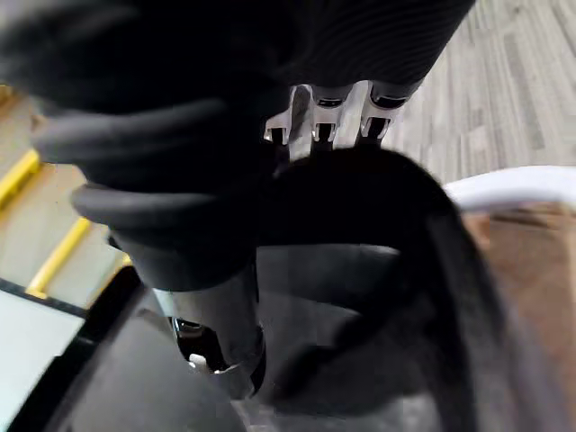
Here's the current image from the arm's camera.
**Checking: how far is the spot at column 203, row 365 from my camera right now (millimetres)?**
around 83mm

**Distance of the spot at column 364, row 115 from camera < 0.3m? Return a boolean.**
true

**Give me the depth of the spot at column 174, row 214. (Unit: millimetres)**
around 55mm

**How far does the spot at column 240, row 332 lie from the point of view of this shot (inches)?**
around 3.3in

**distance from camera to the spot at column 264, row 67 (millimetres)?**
around 53mm

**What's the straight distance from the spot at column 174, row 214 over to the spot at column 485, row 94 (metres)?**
around 1.040m

